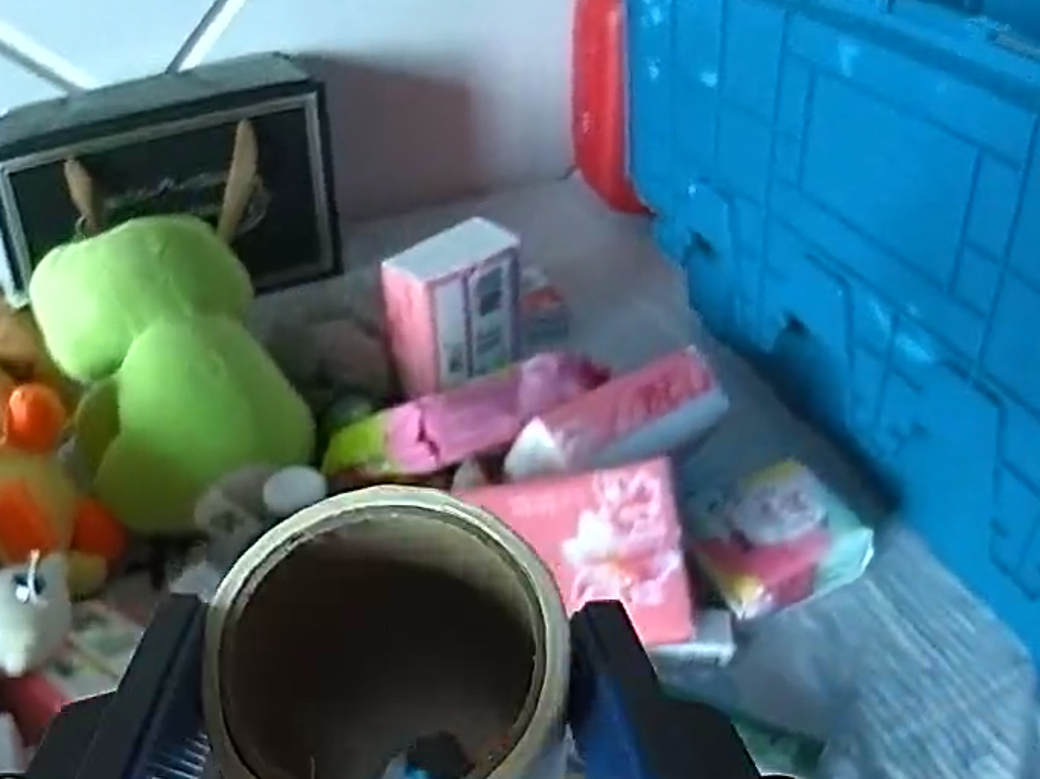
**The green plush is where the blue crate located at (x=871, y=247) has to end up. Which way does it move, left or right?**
left

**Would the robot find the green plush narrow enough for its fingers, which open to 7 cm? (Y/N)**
N.

